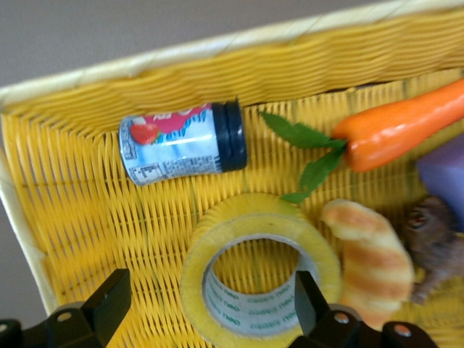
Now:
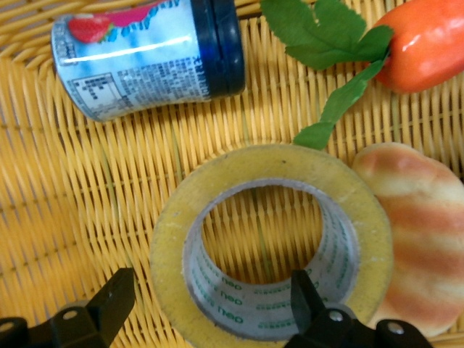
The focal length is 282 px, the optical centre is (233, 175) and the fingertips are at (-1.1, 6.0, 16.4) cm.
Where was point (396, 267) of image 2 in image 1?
[347, 288]
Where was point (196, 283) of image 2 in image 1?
[209, 297]
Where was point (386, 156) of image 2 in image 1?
[343, 212]
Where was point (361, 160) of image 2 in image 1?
[326, 212]
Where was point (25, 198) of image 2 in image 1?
[83, 232]
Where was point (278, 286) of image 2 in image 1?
[264, 296]
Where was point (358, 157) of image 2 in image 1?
[325, 209]
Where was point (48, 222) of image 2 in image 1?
[97, 248]
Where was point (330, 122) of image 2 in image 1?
[305, 189]
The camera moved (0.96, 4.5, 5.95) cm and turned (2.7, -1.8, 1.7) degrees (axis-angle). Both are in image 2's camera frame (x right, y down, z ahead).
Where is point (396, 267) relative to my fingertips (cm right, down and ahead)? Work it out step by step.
In image 1: (347, 288)
Lens distortion: small
Without the rotation = (347, 288) rotated by (-2.7, 1.8, -1.7) degrees = (364, 302)
Disparity in y = 302 − 267 = 35 px
Pixels from centre = 302 − 175 = 127 px
Depth = (focal length × move down − pixels from centre × move ahead) / disparity = (282 × 4.5 − 127 × 5.95) / 35 = (1269 − 755.65) / 35 = 513.35 / 35 = 14.7 cm
Right of the camera = (x − centre x) × depth / focal length = (396 − 233) × 14.7 / 282 = 8.5 cm
Down from the camera = (y − centre y) × depth / focal length = (267 − 175) × 14.7 / 282 = 4.8 cm
Offset = (right, down, depth) − fingertips = (8.5, 4.8, 14.7) − (-1.1, 6.0, 16.4) = (9.6, -1.2, -1.7) cm
Would closing now pinch that exact spot? no
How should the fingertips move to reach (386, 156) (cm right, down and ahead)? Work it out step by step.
In image 1: (343, 212)
Lens distortion: small
Without the rotation = (343, 212) rotated by (-2.7, 1.8, -1.7) degrees = (355, 223)
Disparity in y = 223 − 156 = 67 px
Pixels from centre = 223 − 175 = 48 px
Depth = (focal length × move down − pixels from centre × move ahead) / disparity = (282 × 4.5 − 48 × 5.95) / 67 = (1269 − 285.6) / 67 = 983.4 / 67 = 14.7 cm
Right of the camera = (x − centre x) × depth / focal length = (386 − 233) × 14.7 / 282 = 8.0 cm
Down from the camera = (y − centre y) × depth / focal length = (156 − 175) × 14.7 / 282 = -1.0 cm
Offset = (right, down, depth) − fingertips = (8.0, -1.0, 14.7) − (-1.1, 6.0, 16.4) = (9.1, -7.0, -1.7) cm
Would closing now pinch that exact spot? no
